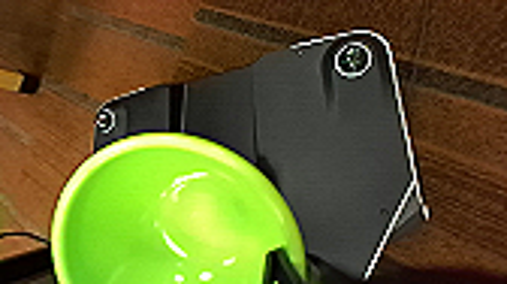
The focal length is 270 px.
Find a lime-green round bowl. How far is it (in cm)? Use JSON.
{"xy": [173, 216], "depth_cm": 16.5}
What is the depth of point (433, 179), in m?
0.604
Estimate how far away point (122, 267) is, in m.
0.154
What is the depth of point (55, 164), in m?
1.120
